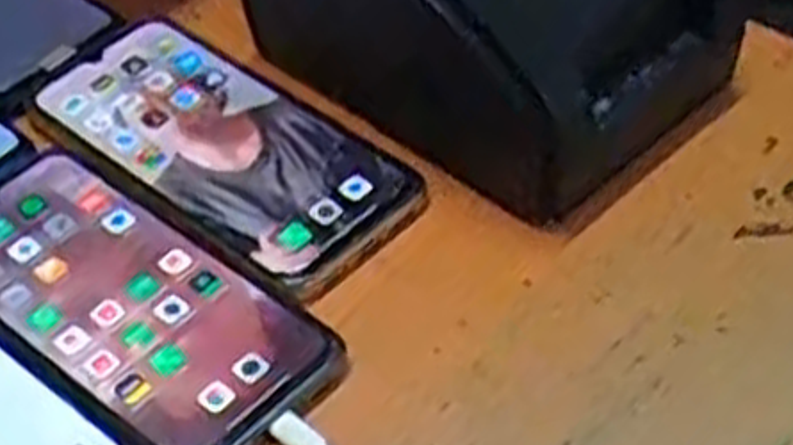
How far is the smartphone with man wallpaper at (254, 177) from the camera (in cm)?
52.8
